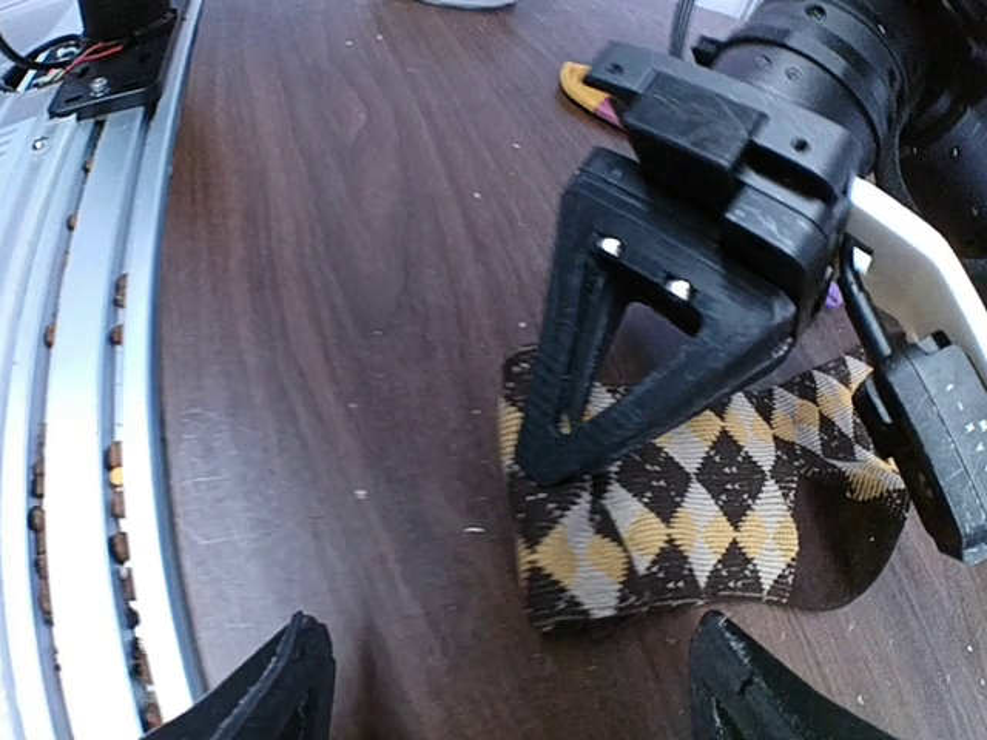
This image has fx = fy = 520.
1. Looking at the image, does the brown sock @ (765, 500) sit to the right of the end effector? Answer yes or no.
Yes.
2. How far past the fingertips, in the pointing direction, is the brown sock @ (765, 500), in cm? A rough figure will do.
Approx. 7 centimeters.
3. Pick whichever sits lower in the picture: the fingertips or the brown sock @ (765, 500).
The fingertips.
